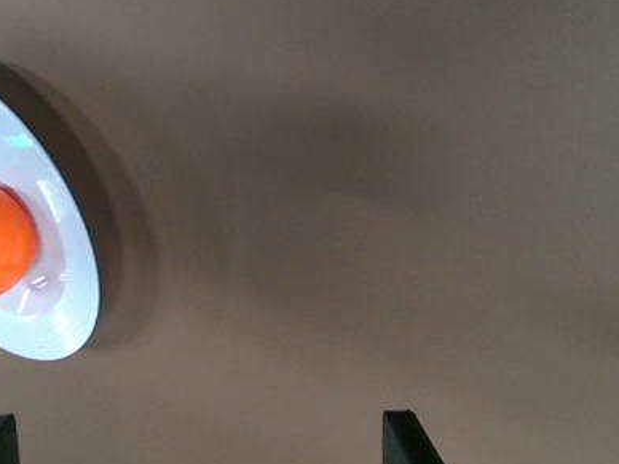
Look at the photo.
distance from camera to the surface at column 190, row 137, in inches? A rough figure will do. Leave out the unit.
12
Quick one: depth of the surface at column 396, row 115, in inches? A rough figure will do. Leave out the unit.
10
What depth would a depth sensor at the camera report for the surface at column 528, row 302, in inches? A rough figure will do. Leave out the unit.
11
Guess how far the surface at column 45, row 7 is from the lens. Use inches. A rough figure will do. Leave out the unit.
12
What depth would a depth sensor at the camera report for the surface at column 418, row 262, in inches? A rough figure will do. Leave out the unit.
11
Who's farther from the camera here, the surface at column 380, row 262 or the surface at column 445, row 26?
surface at column 380, row 262
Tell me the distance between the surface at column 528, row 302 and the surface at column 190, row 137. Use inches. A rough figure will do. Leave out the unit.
7
